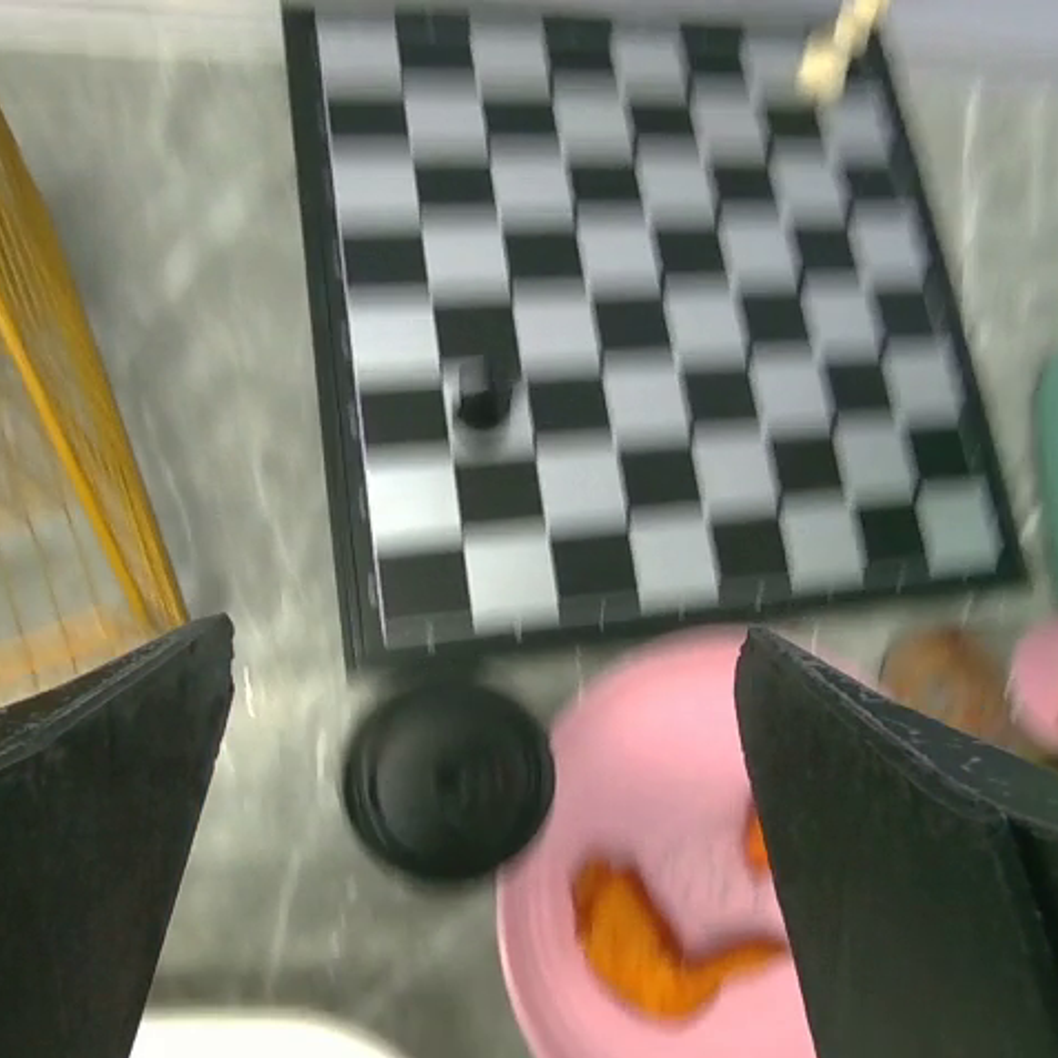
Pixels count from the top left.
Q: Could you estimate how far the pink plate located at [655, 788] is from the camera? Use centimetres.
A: About 36.2cm.
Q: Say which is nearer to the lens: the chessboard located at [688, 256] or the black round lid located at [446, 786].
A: The black round lid is closer to the camera.
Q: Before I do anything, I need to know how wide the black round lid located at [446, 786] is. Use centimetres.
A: I'd estimate 6.0cm.
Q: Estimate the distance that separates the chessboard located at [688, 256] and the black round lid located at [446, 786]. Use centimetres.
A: Straight line: 27.8cm.
